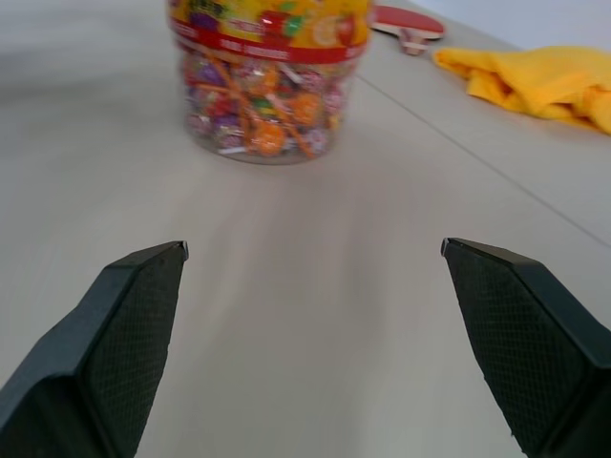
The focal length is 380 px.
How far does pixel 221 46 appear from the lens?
0.707 ft

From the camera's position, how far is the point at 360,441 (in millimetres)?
134

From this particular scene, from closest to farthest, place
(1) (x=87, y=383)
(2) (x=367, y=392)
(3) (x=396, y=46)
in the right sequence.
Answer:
(1) (x=87, y=383) → (2) (x=367, y=392) → (3) (x=396, y=46)

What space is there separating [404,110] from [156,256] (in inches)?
12.83

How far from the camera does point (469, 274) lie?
0.090 meters

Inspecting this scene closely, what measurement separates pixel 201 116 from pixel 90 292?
20.5 centimetres

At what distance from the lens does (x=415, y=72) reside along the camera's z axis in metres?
0.436

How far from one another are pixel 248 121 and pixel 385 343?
15.9 cm

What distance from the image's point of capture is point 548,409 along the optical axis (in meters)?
0.063

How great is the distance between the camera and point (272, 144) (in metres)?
0.249

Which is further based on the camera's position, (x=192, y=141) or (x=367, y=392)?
(x=192, y=141)

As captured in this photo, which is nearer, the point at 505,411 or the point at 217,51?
the point at 505,411

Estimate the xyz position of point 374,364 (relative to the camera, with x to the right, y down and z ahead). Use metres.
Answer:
(0.031, 0.057, 0.156)

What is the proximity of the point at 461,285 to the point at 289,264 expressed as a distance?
0.359 ft

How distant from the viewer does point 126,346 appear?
0.066 m

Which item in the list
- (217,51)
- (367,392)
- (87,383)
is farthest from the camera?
(217,51)

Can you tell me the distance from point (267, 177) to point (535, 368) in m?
0.204

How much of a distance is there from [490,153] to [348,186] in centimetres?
14.2

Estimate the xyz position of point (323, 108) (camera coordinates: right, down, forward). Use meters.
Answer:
(0.015, -0.079, 0.248)

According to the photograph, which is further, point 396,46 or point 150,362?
point 396,46

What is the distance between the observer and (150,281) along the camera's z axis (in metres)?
0.077

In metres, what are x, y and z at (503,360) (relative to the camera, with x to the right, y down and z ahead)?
(0.041, 0.026, 0.074)

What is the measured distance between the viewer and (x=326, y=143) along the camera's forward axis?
0.885 ft
